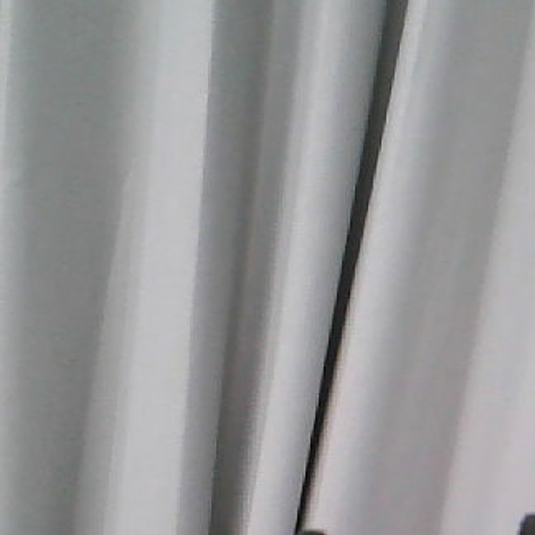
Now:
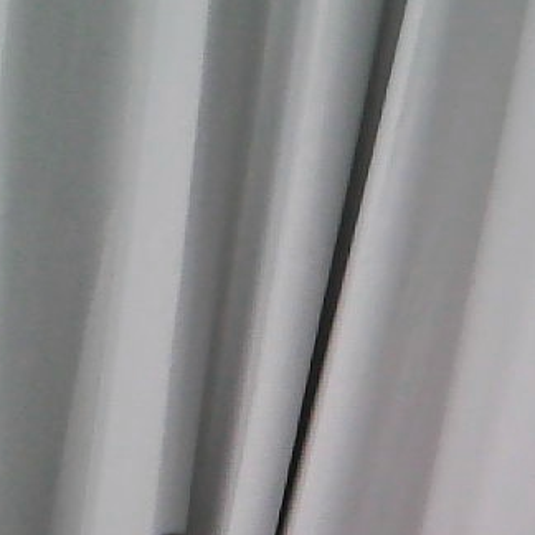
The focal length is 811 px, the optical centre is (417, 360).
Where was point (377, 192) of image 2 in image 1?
[391, 174]
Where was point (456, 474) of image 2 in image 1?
[476, 460]
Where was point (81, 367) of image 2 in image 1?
[98, 357]
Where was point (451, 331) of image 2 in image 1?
[469, 315]
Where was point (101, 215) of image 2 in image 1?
[114, 204]
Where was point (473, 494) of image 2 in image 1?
[493, 480]
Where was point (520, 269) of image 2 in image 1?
out of view
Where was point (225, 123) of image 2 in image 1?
[236, 107]
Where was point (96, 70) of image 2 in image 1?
[107, 57]
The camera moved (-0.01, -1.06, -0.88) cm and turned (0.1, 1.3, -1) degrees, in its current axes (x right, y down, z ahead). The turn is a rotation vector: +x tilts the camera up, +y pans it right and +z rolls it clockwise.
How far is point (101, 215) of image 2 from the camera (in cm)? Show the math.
In image 1: (114, 204)
Lens distortion: small
Without the rotation = (114, 204) rotated by (-0.1, -1.3, 1) degrees = (96, 199)
Parallax in y = 199 − 215 = -16 px
Pixels from centre = 199 − 360 = -161 px
Depth = (focal length × move down − pixels from centre × move ahead) / parallax = (811 × (-1.06) − (-161) × (-0.88)) / (-16) = (-859.66 − 141.68) / (-16) = -1001.34 / (-16) = 62.6 cm
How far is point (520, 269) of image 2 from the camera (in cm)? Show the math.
In image 1: out of view, so can't triangulate
Estimated depth ≈ 65.7 cm
